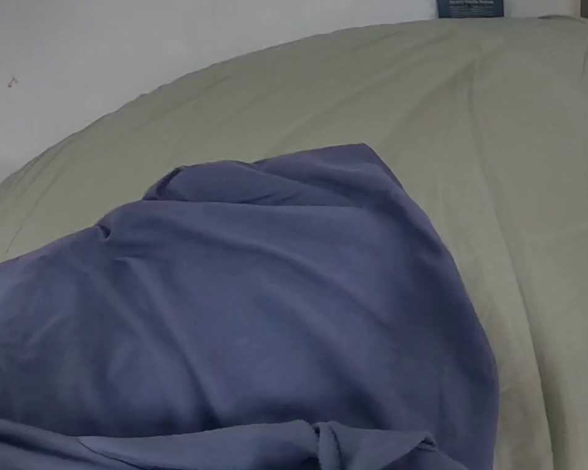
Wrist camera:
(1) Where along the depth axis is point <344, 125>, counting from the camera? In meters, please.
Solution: 0.322 meters
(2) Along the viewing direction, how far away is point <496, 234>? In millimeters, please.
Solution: 186 millimeters
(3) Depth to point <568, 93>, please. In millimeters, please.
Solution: 279 millimeters
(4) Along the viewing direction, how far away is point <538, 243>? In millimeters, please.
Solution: 172 millimeters
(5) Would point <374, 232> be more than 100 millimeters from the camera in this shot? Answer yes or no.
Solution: Yes
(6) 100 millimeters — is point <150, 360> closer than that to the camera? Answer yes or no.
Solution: No
